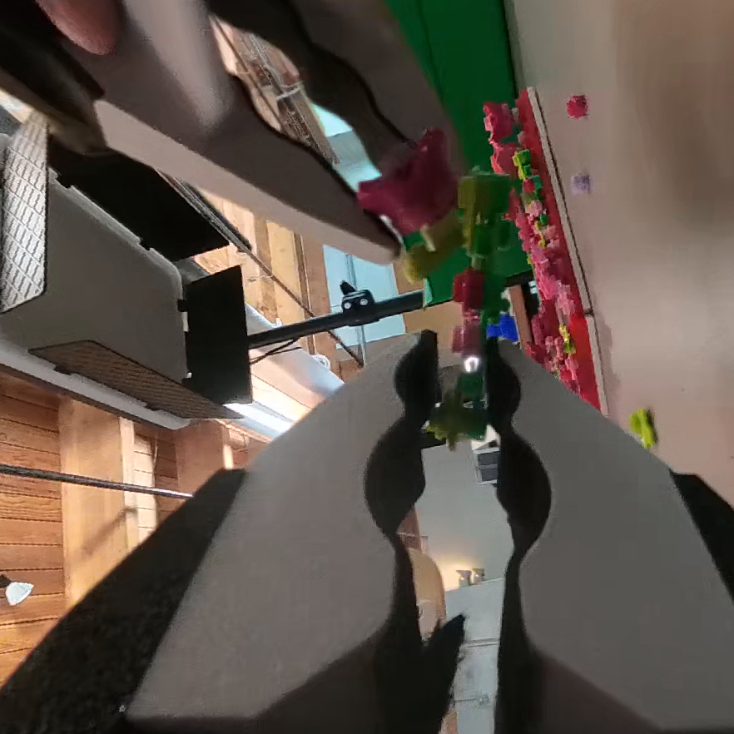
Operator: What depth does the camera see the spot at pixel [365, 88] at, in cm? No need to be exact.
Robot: The camera is separated from the spot at pixel [365, 88] by 15 centimeters.
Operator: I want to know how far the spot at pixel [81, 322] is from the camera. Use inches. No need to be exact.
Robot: Measured from the camera, the spot at pixel [81, 322] is 26 inches away.
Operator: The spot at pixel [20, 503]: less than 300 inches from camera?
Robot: Yep.
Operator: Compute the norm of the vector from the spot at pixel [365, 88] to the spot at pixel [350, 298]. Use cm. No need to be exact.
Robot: distance from the spot at pixel [365, 88] to the spot at pixel [350, 298] is roughly 64 centimeters
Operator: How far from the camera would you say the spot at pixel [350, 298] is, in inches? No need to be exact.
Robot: Seen from the camera, the spot at pixel [350, 298] lies at a depth of 31 inches.
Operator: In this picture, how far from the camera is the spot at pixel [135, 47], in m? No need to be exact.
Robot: From the lens, the spot at pixel [135, 47] is about 0.14 meters away.
